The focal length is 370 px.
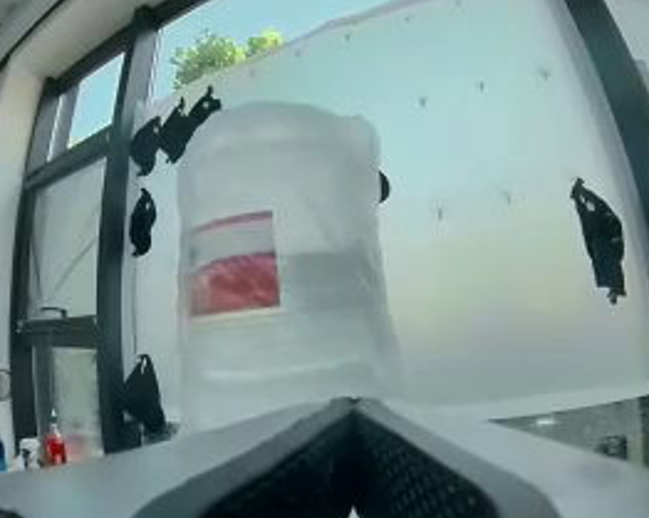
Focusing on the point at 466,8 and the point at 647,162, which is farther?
the point at 466,8

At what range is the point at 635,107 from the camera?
662 mm

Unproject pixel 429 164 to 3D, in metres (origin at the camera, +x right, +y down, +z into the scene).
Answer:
(0.287, -0.255, 0.967)

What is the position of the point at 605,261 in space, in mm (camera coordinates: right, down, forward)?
(641, 17, 724)

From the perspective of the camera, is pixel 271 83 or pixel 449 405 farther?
pixel 271 83

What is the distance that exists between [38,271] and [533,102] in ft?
7.97

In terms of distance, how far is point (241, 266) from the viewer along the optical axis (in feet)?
1.25

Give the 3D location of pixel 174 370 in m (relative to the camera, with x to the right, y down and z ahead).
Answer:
(-0.541, 0.407, 1.299)

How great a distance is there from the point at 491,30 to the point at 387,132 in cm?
44.8

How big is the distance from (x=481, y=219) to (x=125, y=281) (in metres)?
1.35

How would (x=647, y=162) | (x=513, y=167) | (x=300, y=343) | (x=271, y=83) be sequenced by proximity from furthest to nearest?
1. (x=271, y=83)
2. (x=513, y=167)
3. (x=647, y=162)
4. (x=300, y=343)

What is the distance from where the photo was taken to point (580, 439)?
2.407 feet

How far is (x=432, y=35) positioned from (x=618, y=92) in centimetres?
57.7

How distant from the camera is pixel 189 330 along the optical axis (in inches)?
16.54

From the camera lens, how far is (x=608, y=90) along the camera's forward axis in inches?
27.26

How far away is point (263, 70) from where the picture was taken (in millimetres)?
1304

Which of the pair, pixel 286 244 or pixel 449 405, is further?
pixel 449 405

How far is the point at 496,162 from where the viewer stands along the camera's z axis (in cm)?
88.3

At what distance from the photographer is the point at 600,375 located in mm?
710

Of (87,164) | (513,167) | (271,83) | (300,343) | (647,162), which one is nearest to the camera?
(300,343)

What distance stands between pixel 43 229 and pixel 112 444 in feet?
4.33

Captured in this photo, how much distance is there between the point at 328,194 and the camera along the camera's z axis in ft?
1.33

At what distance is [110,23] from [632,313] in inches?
104.68
